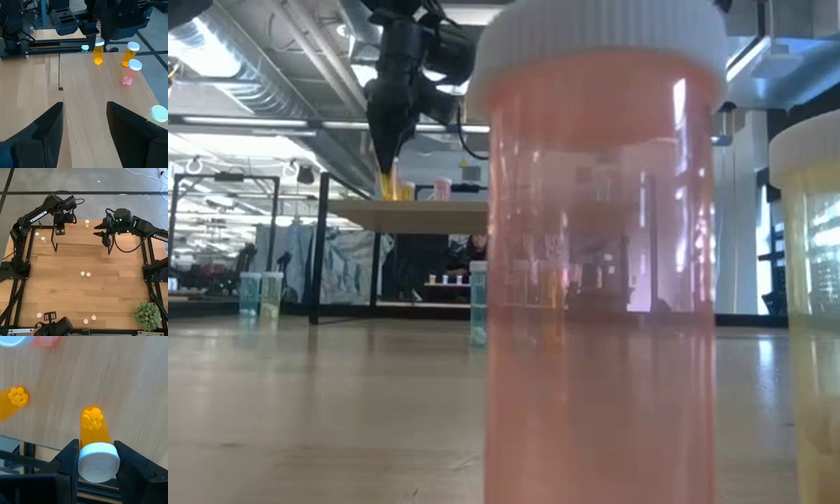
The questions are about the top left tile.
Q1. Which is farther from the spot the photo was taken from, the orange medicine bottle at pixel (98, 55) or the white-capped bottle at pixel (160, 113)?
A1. The more distant is the orange medicine bottle.

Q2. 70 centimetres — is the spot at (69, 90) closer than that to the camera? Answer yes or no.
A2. Yes.

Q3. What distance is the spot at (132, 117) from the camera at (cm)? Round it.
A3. It's roughly 8 centimetres from the lens.

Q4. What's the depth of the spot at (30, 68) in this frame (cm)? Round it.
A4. The spot at (30, 68) sits about 55 centimetres away.

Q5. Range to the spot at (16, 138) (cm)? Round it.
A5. Close to 6 centimetres.

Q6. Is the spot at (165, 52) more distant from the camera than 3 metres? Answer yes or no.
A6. No.

